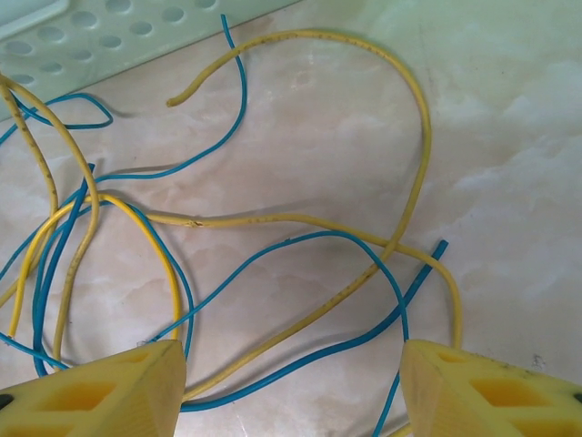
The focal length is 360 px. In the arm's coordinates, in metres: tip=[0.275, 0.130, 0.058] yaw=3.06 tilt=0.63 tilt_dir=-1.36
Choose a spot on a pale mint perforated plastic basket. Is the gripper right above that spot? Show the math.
Pale mint perforated plastic basket: pixel (61, 45)
Spot straight below the gripper: (318, 329)
Gap right in the picture ~ -0.097 m
Gap up in the picture ~ 0.112 m
Picture right, in the arm's axes = (cos(yaw), sin(yaw)) = (cos(3.06), sin(3.06)) = (-0.997, 0.082)
Picture up, in the arm's axes = (-sin(yaw), cos(yaw)) = (-0.082, -0.997)
Move = gap right * picture right + gap up * picture up = -0.097 * (-0.997, 0.082) + 0.112 * (-0.082, -0.997) = (0.088, -0.120) m
Goal = tip + move = (0.275, 0.130) + (0.088, -0.120) = (0.363, 0.010) m
Length of the move = sqrt(0.088**2 + (-0.120)**2) = 0.149 m
Lined up (within 0.02 m)? 0.149 >= 0.02, so no
